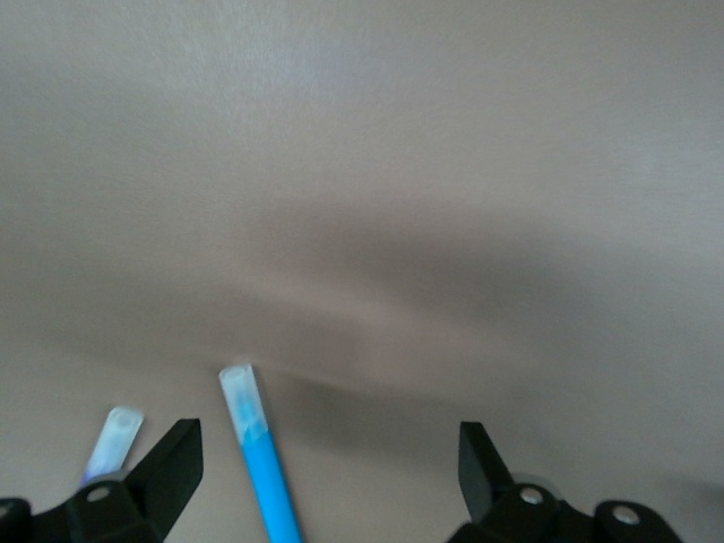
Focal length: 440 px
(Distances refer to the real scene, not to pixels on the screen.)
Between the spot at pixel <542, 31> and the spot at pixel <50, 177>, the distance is 21.1 cm.
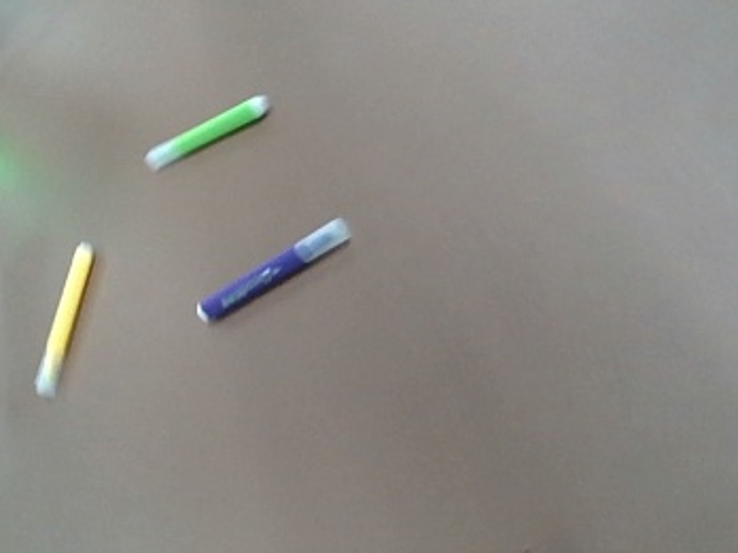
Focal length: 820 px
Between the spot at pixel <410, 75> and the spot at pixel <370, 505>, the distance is 28.4 cm.
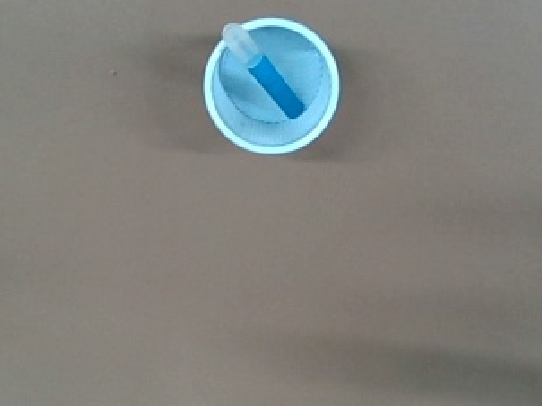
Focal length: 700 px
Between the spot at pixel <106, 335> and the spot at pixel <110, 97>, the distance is 21.2 cm.
